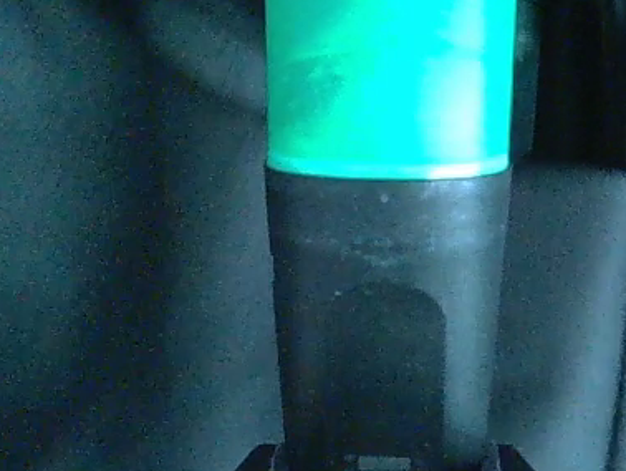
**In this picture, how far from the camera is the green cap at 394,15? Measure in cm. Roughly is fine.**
6 cm

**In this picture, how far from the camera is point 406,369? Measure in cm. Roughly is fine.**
7 cm

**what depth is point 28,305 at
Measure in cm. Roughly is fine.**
18 cm

